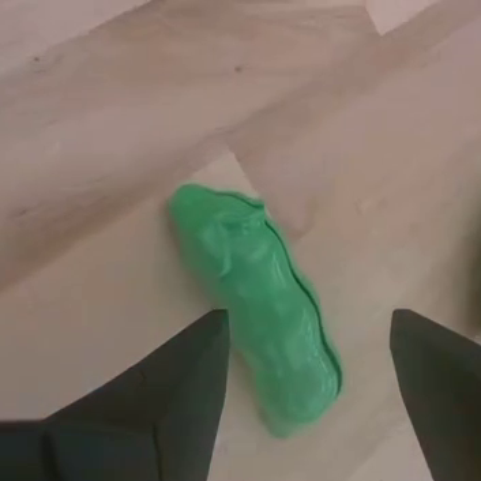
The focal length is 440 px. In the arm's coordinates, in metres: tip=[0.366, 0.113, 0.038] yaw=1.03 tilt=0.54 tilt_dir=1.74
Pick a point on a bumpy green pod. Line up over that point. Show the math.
Bumpy green pod: pixel (256, 316)
Where the gripper would land: (269, 307)
Gap right in the image ≈ -0.003 m
Gap up in the image ≈ -0.003 m
Image right, in the arm's axes = (cos(yaw), sin(yaw)) = (cos(1.03), sin(1.03)) = (0.515, 0.857)
Image up, in the arm's axes = (-sin(yaw), cos(yaw)) = (-0.857, 0.515)
Move = gap right · image right + gap up · image up = -0.003 · (0.515, 0.857) + (-0.003) · (-0.857, 0.515) = (0.001, -0.004) m
Goal = tip + move = (0.366, 0.113) + (0.001, -0.004) = (0.367, 0.109) m
Distance to move = √(0.001² + (-0.004)²) = 0.004 m
Lined up already (within 0.02 m)? 0.004 < 0.02, so yes
